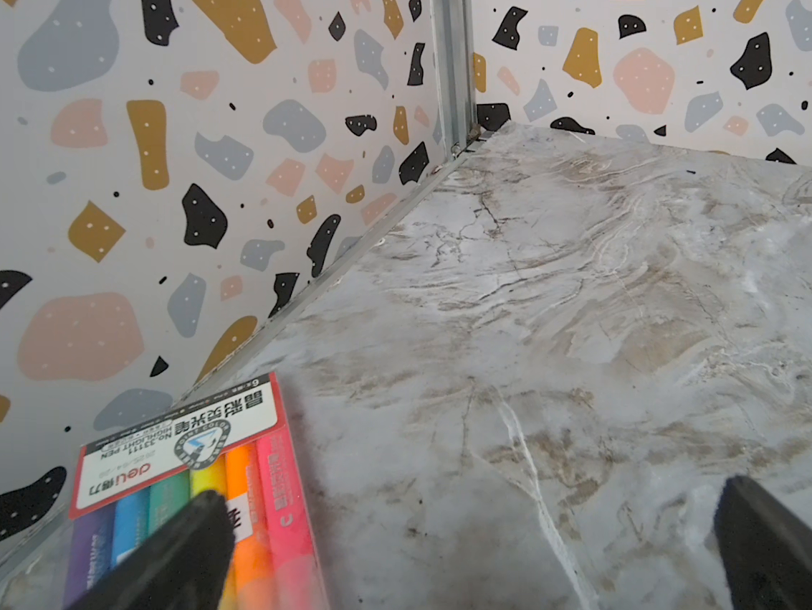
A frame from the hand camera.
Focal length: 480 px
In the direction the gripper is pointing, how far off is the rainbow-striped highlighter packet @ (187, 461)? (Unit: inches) 3.7in
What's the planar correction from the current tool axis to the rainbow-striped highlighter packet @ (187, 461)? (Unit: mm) 129mm to the left / 100mm down
